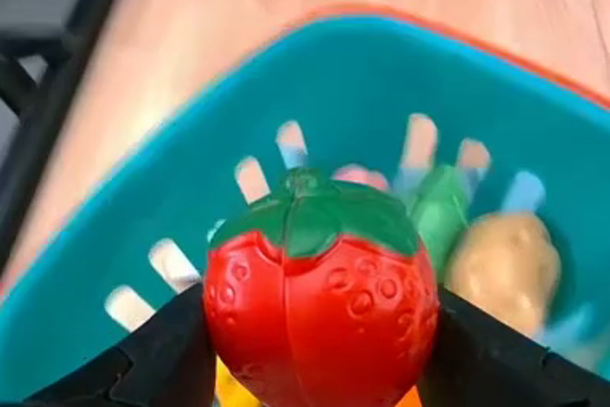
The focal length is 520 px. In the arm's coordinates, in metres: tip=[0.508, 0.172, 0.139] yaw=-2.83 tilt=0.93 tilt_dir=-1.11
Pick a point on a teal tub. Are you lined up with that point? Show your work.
Teal tub: pixel (585, 165)
Going straight down, the gripper lands at: (317, 308)
Error right in the image ≈ 0.094 m
Error up in the image ≈ 0.075 m
Image right, in the arm's axes = (cos(yaw), sin(yaw)) = (cos(-2.83), sin(-2.83)) = (-0.952, -0.307)
Image up, in the arm's axes = (-sin(yaw), cos(yaw)) = (0.307, -0.952)
Move = error right * image right + error up * image up = 0.094 * (-0.952, -0.307) + 0.075 * (0.307, -0.952) = (-0.066, -0.100) m
New position = tip + move = (0.508, 0.172) + (-0.066, -0.100) = (0.442, 0.072) m
Length of the move = sqrt((-0.066)^2 + (-0.100)^2) = 0.120 m
Lined up (within 0.02 m)? 0.120 >= 0.02, so no
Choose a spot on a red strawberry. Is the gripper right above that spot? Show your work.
Red strawberry: pixel (323, 300)
Going straight down, the gripper lands at: (317, 308)
Error right in the image ≈ 0.004 m
Error up in the image ≈ -0.012 m
Image right, in the arm's axes = (cos(yaw), sin(yaw)) = (cos(-2.83), sin(-2.83)) = (-0.952, -0.307)
Image up, in the arm's axes = (-sin(yaw), cos(yaw)) = (0.307, -0.952)
Move = error right * image right + error up * image up = 0.004 * (-0.952, -0.307) + (-0.012) * (0.307, -0.952) = (-0.007, 0.010) m
New position = tip + move = (0.508, 0.172) + (-0.007, 0.010) = (0.501, 0.182) m
Length of the move = sqrt((-0.007)^2 + 0.010^2) = 0.012 m
Lined up (within 0.02 m)? 0.012 < 0.02, so yes
